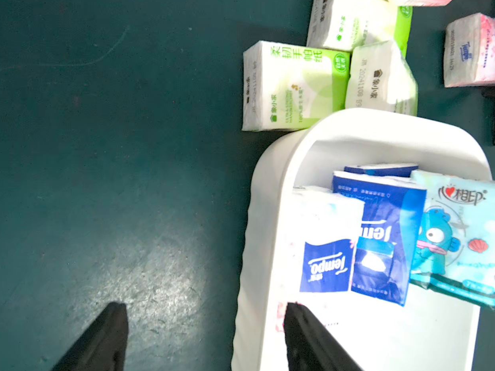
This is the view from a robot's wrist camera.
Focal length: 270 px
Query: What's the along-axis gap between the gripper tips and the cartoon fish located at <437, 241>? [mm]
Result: 66 millimetres ahead.
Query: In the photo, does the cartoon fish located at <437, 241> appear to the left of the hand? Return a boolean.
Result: False
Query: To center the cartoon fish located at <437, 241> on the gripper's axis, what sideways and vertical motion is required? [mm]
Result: Go 142 millimetres to the right and 23 millimetres down.
